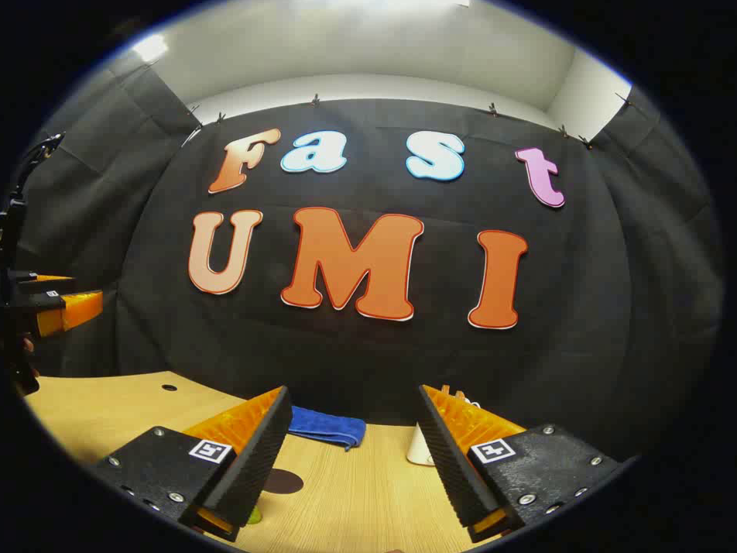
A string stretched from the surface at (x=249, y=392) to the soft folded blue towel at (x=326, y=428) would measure 11 inches.
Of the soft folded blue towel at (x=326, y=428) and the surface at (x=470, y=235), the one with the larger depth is the surface at (x=470, y=235).
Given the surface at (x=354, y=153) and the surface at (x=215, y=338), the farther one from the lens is the surface at (x=354, y=153).
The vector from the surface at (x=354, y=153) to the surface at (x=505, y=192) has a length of 19 inches.
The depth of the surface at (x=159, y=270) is 26 inches.
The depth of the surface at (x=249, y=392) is 24 inches.
